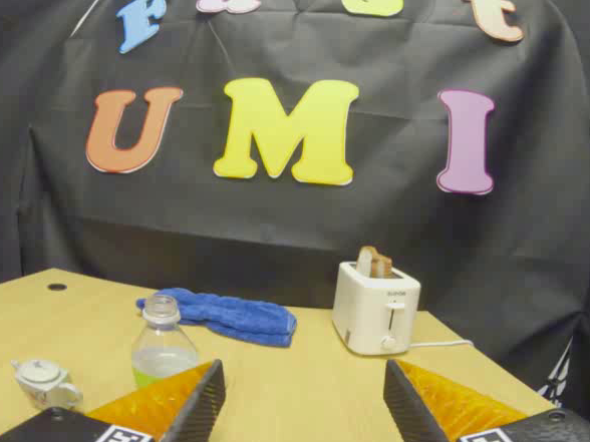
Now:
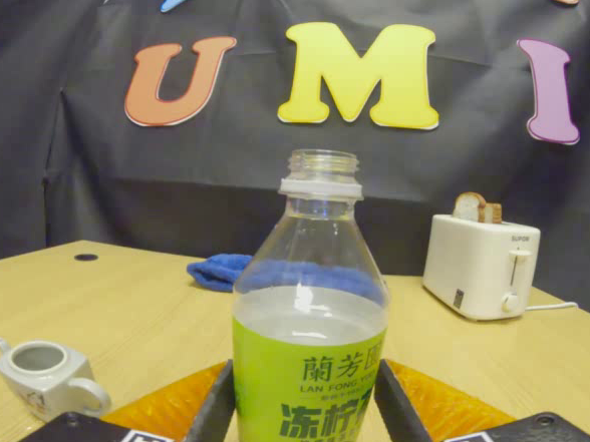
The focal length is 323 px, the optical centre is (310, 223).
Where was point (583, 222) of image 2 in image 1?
[494, 263]
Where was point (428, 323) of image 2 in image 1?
[325, 354]
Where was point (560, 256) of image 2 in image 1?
[470, 295]
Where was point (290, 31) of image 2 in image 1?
[228, 87]
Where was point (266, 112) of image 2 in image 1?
[204, 165]
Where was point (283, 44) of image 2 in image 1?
[221, 99]
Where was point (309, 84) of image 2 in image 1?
[241, 141]
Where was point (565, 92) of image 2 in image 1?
[483, 142]
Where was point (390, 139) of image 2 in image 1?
[309, 194]
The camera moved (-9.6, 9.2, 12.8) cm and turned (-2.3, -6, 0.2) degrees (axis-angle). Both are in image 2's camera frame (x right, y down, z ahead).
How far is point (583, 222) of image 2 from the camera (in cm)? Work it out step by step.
Same point in image 1: (494, 263)
Lens distortion: too large to triangulate
Depth ~ 56.4 cm
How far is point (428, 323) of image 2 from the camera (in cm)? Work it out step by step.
Same point in image 1: (325, 354)
Lens distortion: too large to triangulate
Depth ~ 41.6 cm
